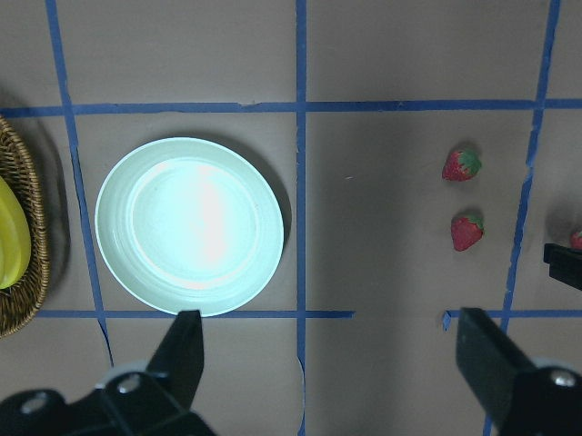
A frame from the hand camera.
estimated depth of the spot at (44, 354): 51.7 cm
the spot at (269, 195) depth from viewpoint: 43.5 cm
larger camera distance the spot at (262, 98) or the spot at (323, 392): the spot at (323, 392)
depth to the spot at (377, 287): 48.3 cm
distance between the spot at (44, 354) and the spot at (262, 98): 40.7 cm
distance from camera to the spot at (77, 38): 40.7 cm
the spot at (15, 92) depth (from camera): 42.3 cm
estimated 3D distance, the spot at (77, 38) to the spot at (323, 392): 47.5 cm
